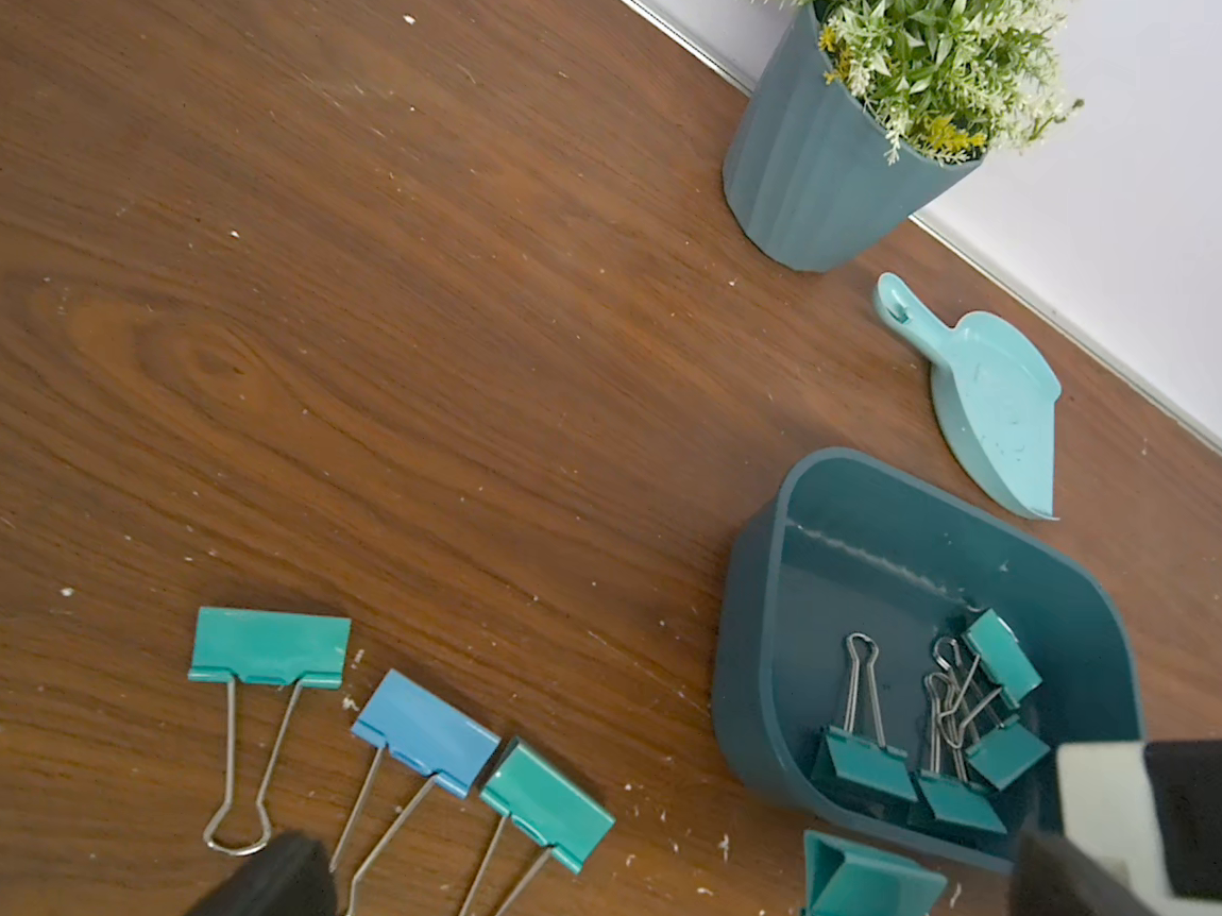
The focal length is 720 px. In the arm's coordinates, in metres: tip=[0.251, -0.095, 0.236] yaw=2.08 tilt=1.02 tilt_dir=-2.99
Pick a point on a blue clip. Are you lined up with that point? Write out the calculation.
Blue clip: at (408, 722)
Where the gripper would land if lowered vertically: (372, 813)
Offset right in the image: about 0.007 m
Offset up in the image: about 0.031 m
Image right, in the arm's axes = (cos(yaw), sin(yaw)) = (cos(2.08), sin(2.08)) = (-0.487, 0.873)
Image up, in the arm's axes = (-sin(yaw), cos(yaw)) = (-0.873, -0.487)
Move = offset right * image right + offset up * image up = 0.007 * (-0.487, 0.873) + 0.031 * (-0.873, -0.487) = (-0.030, -0.009) m
Target = tip + move = (0.251, -0.095) + (-0.030, -0.009) = (0.221, -0.104) m
Distance to move = sqrt((-0.030)^2 + (-0.009)^2) = 0.031 m
Lined up (within 0.02 m)? 0.031 >= 0.02, so no
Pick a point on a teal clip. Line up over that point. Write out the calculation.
Teal clip: at (252, 646)
Where the gripper would land if lowered vertically: (372, 813)
Offset right in the image: about -0.052 m
Offset up in the image: about 0.053 m
Image right, in the arm's axes = (cos(yaw), sin(yaw)) = (cos(2.08), sin(2.08)) = (-0.487, 0.873)
Image up, in the arm's axes = (-sin(yaw), cos(yaw)) = (-0.873, -0.487)
Move = offset right * image right + offset up * image up = -0.052 * (-0.487, 0.873) + 0.053 * (-0.873, -0.487) = (-0.021, -0.071) m
Target = tip + move = (0.251, -0.095) + (-0.021, -0.071) = (0.230, -0.166) m
Distance to move = sqrt((-0.021)^2 + (-0.071)^2) = 0.074 m
Lined up before the move (within 0.02 m)? 0.074 >= 0.02, so no
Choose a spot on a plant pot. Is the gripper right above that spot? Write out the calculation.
Plant pot: at (819, 194)
Where the gripper would land if lowered vertically: (372, 813)
Offset right in the image: about 0.192 m
Offset up in the image: about 0.309 m
Image right, in the arm's axes = (cos(yaw), sin(yaw)) = (cos(2.08), sin(2.08)) = (-0.487, 0.873)
Image up, in the arm's axes = (-sin(yaw), cos(yaw)) = (-0.873, -0.487)
Move = offset right * image right + offset up * image up = 0.192 * (-0.487, 0.873) + 0.309 * (-0.873, -0.487) = (-0.363, 0.017) m
Target = tip + move = (0.251, -0.095) + (-0.363, 0.017) = (-0.112, -0.078) m
Distance to move = sqrt((-0.363)^2 + 0.017^2) = 0.363 m
Lined up (within 0.02 m)? 0.363 >= 0.02, so no
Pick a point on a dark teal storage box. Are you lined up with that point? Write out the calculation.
Dark teal storage box: at (868, 554)
Where the gripper would land if lowered vertically: (372, 813)
Offset right in the image: about 0.259 m
Offset up in the image: about 0.127 m
Image right, in the arm's axes = (cos(yaw), sin(yaw)) = (cos(2.08), sin(2.08)) = (-0.487, 0.873)
Image up, in the arm's axes = (-sin(yaw), cos(yaw)) = (-0.873, -0.487)
Move = offset right * image right + offset up * image up = 0.259 * (-0.487, 0.873) + 0.127 * (-0.873, -0.487) = (-0.237, 0.164) m
Target = tip + move = (0.251, -0.095) + (-0.237, 0.164) = (0.014, 0.069) m
Distance to move = sqrt((-0.237)^2 + 0.164^2) = 0.288 m
Lined up (within 0.02 m)? 0.288 >= 0.02, so no
